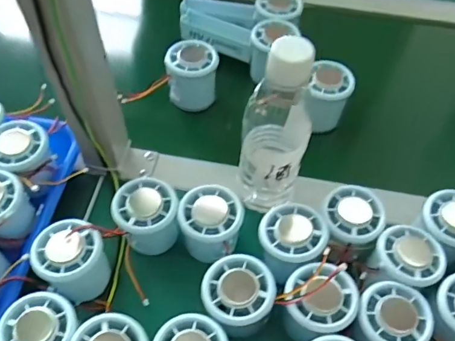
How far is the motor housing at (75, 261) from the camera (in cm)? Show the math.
Opposite edges: (75, 218), (75, 305)
Physical size ~ 7.6 cm
Size in the image = 305 - 218 = 87 px
Focal length ~ 430 px
Depth = focal length * physical size / size in the image = 430 * 7.6 / 87 = 37.6 cm
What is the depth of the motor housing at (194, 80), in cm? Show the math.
Opposite edges: (191, 39), (191, 112)
Physical size ~ 8.5 cm
Size in the image = 112 - 39 = 73 px
Depth = focal length * physical size / size in the image = 430 * 8.5 / 73 = 50.1 cm
